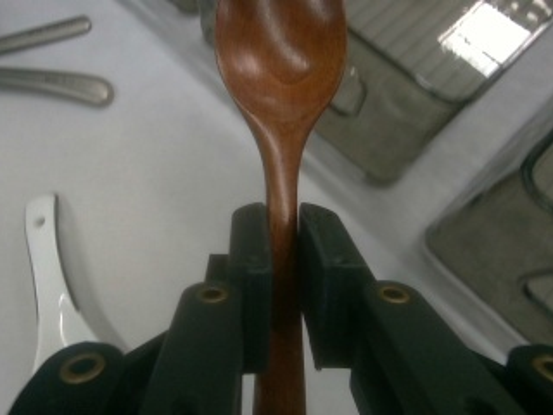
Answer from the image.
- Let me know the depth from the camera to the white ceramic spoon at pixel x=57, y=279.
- Approx. 16.6 cm
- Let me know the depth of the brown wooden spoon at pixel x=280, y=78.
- Approx. 8.8 cm
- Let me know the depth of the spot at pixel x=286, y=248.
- Approx. 8.6 cm
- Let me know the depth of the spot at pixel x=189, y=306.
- Approx. 6.3 cm
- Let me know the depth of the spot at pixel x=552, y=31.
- Approx. 25.1 cm
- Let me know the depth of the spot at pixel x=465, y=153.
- Approx. 21.7 cm
